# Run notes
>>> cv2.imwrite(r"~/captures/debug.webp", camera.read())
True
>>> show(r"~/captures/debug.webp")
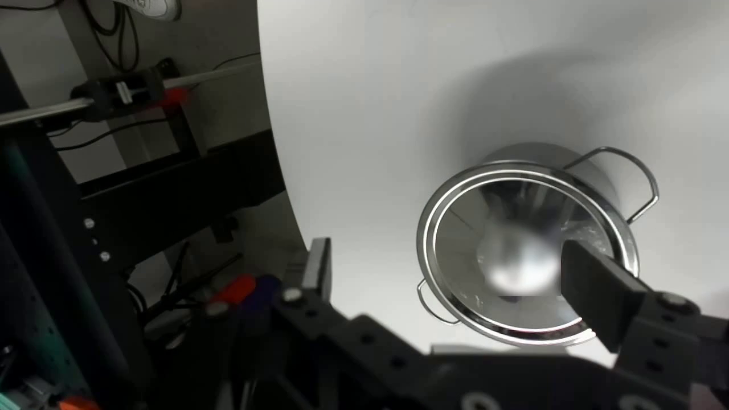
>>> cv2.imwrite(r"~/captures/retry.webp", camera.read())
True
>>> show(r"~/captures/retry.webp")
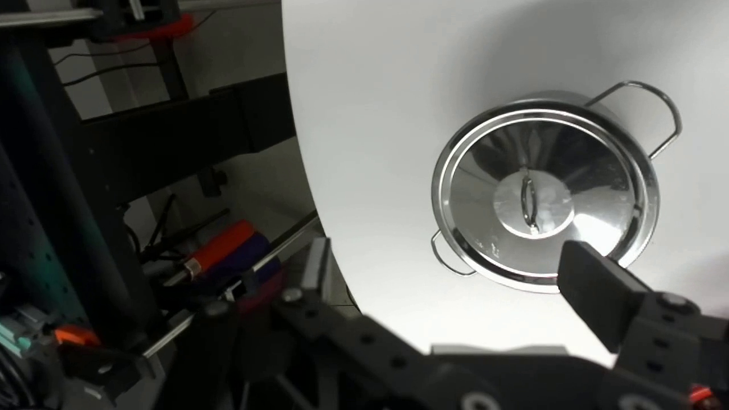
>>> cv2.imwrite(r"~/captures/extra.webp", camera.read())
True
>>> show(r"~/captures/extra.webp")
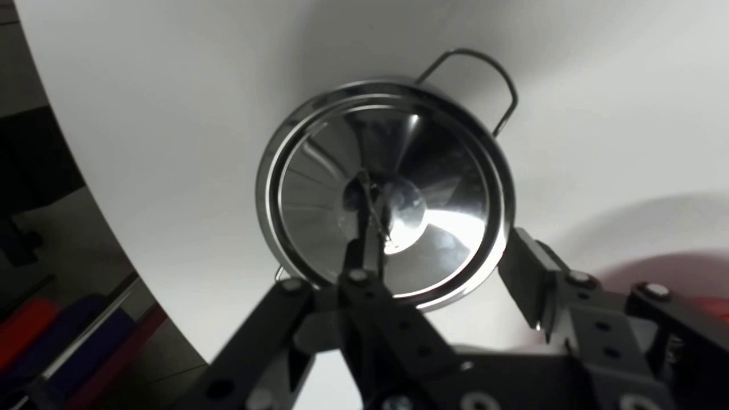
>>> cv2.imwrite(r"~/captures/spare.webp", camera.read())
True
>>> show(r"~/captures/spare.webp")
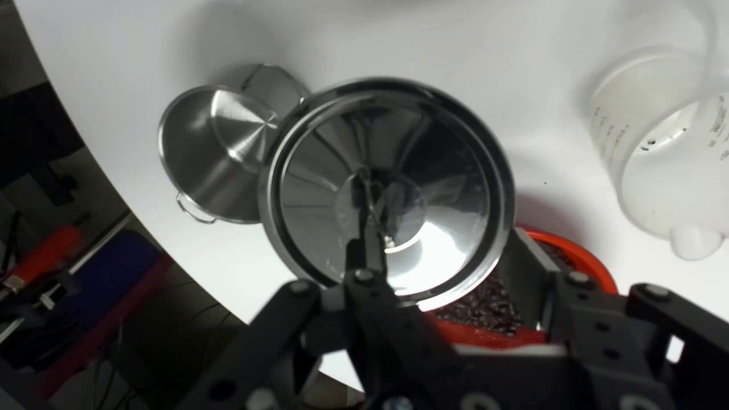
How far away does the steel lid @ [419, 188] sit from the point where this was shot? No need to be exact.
16 cm

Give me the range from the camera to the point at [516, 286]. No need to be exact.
16 cm

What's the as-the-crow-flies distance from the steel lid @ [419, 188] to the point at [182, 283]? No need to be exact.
161 cm

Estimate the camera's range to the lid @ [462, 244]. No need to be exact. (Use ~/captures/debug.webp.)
21 cm

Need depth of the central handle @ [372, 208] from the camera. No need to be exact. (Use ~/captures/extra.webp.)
15 cm

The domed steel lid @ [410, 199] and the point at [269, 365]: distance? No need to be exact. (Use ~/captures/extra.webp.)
8 cm

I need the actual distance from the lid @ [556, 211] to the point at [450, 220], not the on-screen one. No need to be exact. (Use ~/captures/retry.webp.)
5 cm

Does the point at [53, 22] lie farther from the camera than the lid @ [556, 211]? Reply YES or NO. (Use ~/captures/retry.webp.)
YES

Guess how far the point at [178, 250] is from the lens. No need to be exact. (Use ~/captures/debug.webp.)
163 cm

